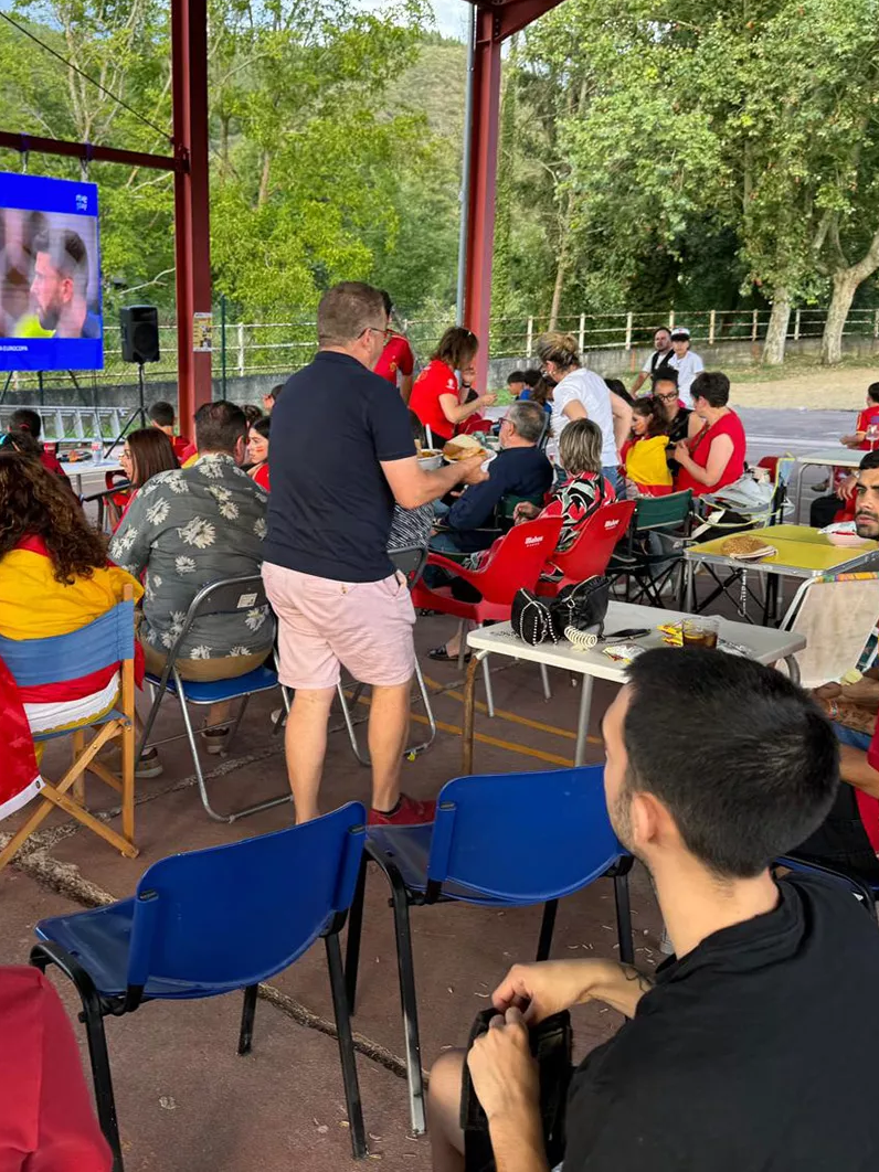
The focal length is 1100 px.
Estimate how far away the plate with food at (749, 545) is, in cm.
446.1
